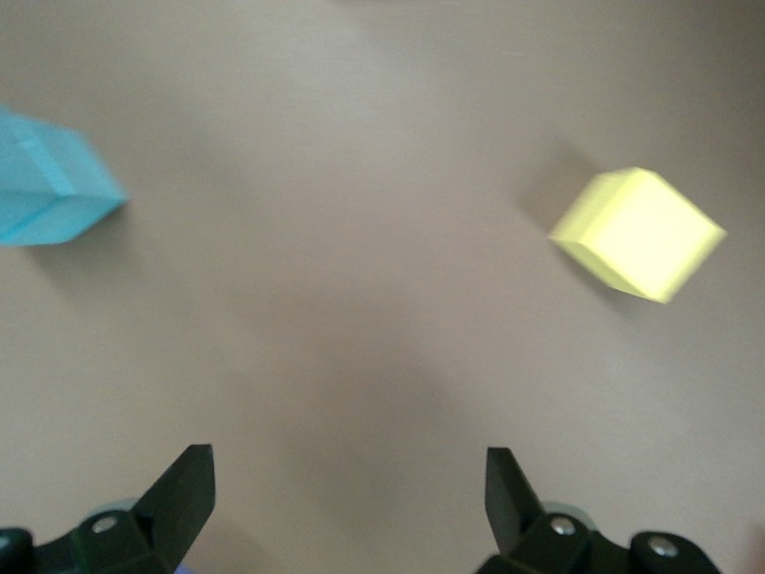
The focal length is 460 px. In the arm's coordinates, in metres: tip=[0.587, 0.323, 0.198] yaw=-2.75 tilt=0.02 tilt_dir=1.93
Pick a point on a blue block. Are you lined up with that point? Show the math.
Blue block: pixel (56, 185)
Where the gripper would land: (369, 329)
Offset right in the image ≈ -0.188 m
Offset up in the image ≈ 0.107 m
Image right, in the arm's axes = (cos(yaw), sin(yaw)) = (cos(-2.75), sin(-2.75)) = (-0.924, -0.382)
Image up, in the arm's axes = (-sin(yaw), cos(yaw)) = (0.382, -0.924)
Move = offset right × image right + offset up × image up = -0.188 × (-0.924, -0.382) + 0.107 × (0.382, -0.924) = (0.215, -0.027) m
Target = tip + move = (0.587, 0.323) + (0.215, -0.027) = (0.802, 0.296) m
Distance to move = √(0.215² + (-0.027)²) = 0.217 m
Lined up (within 0.02 m)? 0.217 ≥ 0.02, so no
